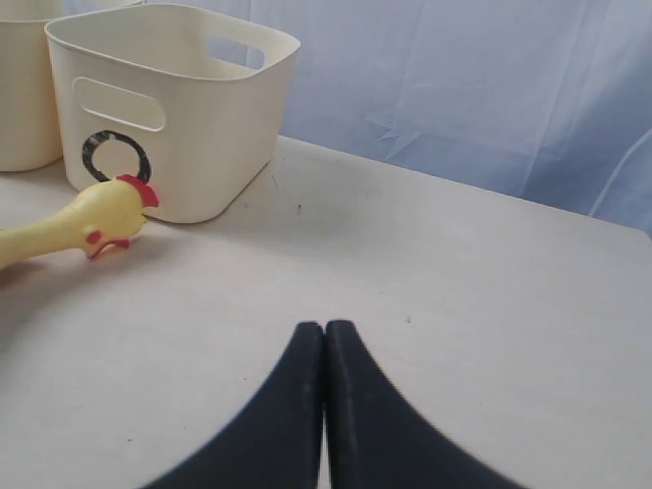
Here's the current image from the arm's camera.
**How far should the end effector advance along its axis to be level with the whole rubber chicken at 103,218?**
25.7 cm

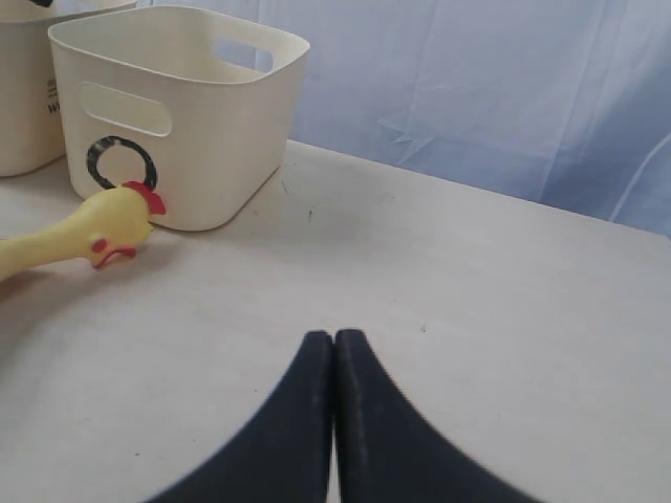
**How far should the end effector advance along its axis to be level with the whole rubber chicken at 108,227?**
25.7 cm

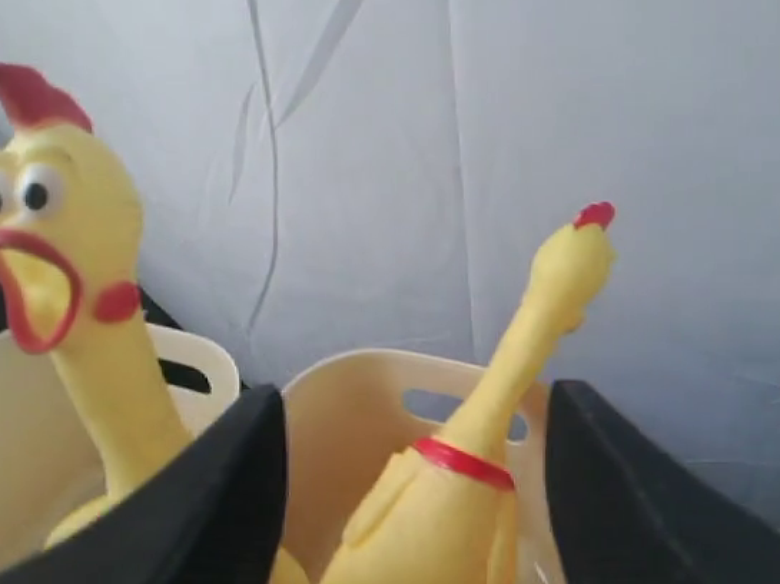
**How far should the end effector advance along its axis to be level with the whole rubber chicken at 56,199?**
6.4 cm

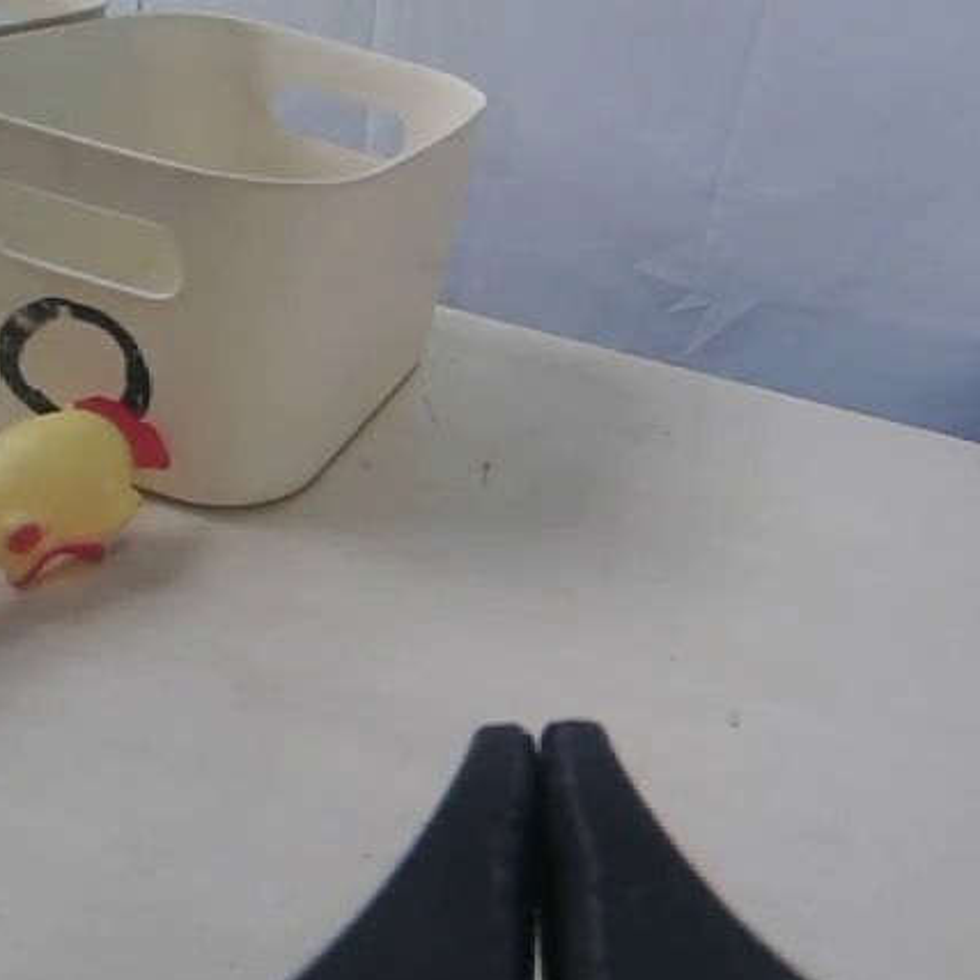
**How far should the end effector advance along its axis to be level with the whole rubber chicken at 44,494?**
25.8 cm

